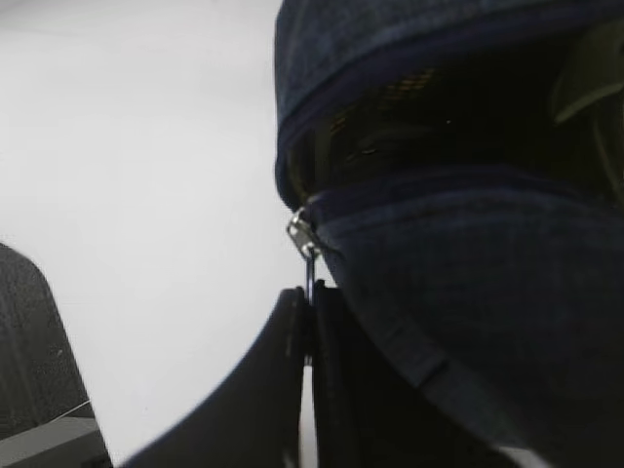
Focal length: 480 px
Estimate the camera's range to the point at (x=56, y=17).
Roughly 32.7 centimeters.
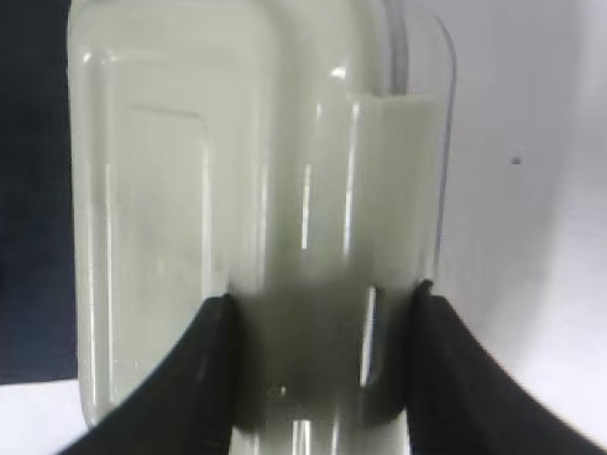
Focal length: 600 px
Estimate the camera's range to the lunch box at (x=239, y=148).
Roughly 11.1 centimeters.
